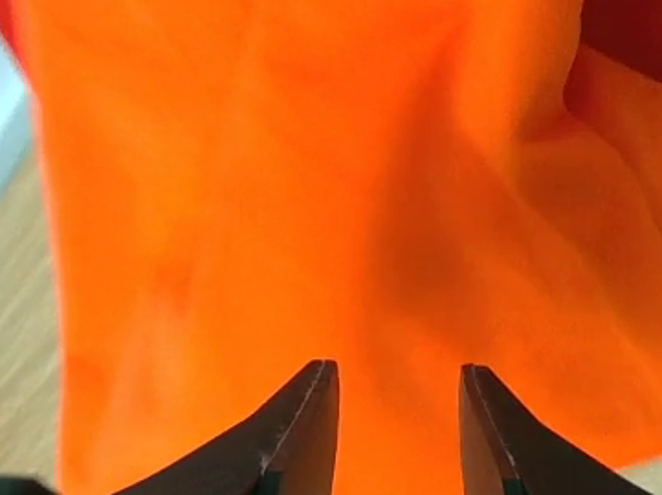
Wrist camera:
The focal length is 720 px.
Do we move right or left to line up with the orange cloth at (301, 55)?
left
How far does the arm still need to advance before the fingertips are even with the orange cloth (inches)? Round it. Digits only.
3
